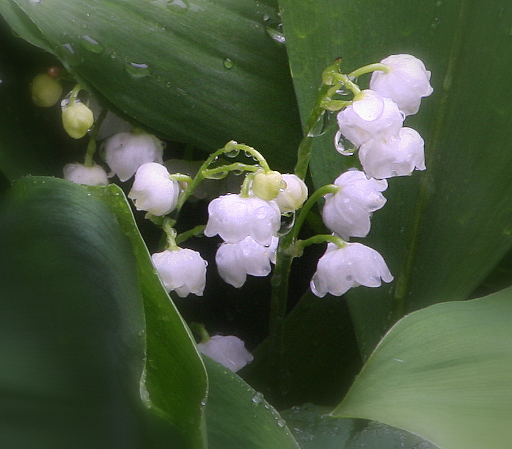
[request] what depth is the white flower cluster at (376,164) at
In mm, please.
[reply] 101 millimetres
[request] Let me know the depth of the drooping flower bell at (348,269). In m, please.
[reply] 0.107 metres
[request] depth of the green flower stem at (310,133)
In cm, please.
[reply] 10.3 centimetres
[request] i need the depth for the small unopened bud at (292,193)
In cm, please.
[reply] 10.1 centimetres
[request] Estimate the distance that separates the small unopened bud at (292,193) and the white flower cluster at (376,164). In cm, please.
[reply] 0.9 centimetres
